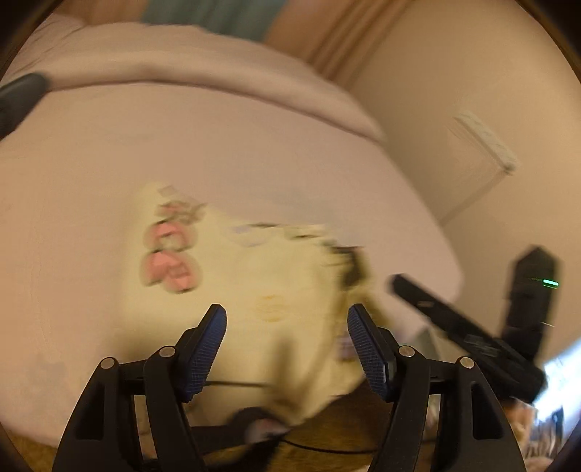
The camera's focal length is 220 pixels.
The surface at (284, 353) lies at a distance from the surface at (382, 189) of about 19.2 inches.
The estimated depth of the surface at (256, 395) from the camera is 6.1 inches.
Relative to the camera, the surface at (381, 154) sits at a depth of 30.3 inches.
In this image, the depth of the surface at (353, 140) is roughly 27.1 inches.
Measured from the camera, the farther of the surface at (216, 325) and the surface at (200, 105) is the surface at (200, 105).
The vector from the surface at (381, 154) to the surface at (256, 395) has a length of 34.4 inches.
